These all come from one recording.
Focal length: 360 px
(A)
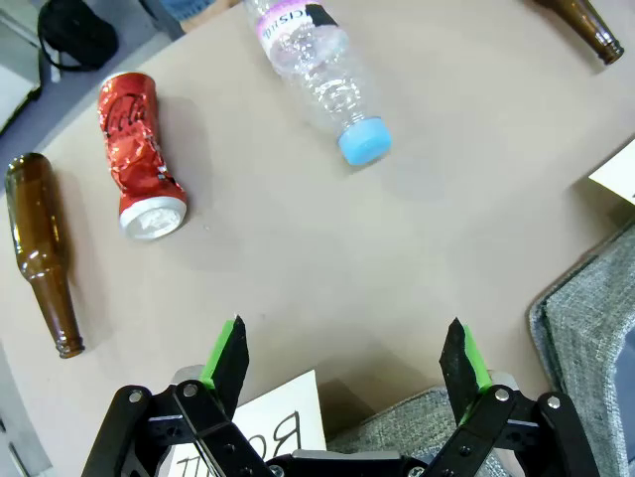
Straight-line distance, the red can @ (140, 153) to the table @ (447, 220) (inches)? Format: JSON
{"estimate_in": 9.0}

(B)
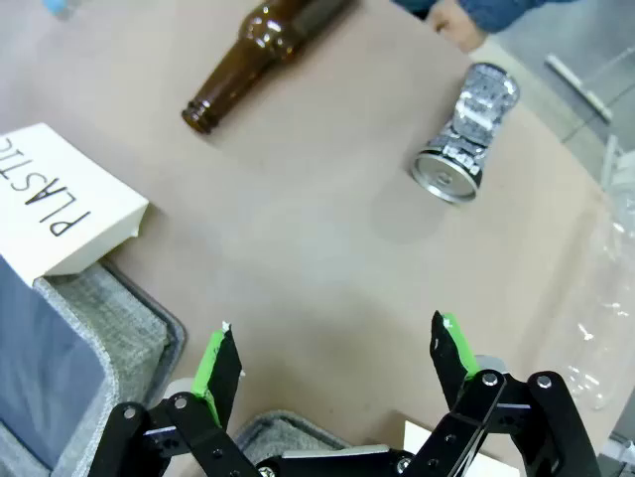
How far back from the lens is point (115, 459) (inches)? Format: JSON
{"estimate_in": 2.9}

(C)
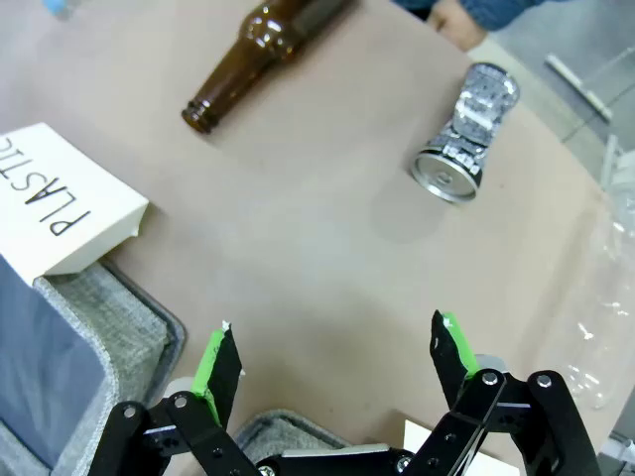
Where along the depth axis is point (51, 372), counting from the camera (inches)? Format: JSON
{"estimate_in": 8.7}

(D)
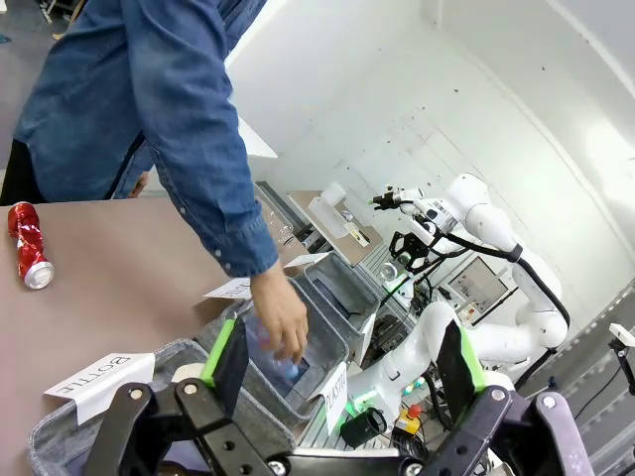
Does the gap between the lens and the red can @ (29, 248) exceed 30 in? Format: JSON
{"estimate": false}

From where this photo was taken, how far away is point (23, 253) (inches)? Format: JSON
{"estimate_in": 14.5}

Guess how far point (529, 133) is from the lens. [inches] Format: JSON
{"estimate_in": 97.0}

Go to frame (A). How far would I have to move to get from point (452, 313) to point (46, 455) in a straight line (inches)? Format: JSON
{"estimate_in": 17.4}

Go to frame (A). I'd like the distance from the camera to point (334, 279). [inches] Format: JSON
{"estimate_in": 9.8}

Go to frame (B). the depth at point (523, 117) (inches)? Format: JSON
{"estimate_in": 10.1}

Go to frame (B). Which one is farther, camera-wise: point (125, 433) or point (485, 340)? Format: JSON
{"estimate": "point (485, 340)"}

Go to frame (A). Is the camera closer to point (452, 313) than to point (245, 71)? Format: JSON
{"estimate": true}

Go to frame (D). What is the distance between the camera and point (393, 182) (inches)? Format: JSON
{"estimate_in": 111.4}

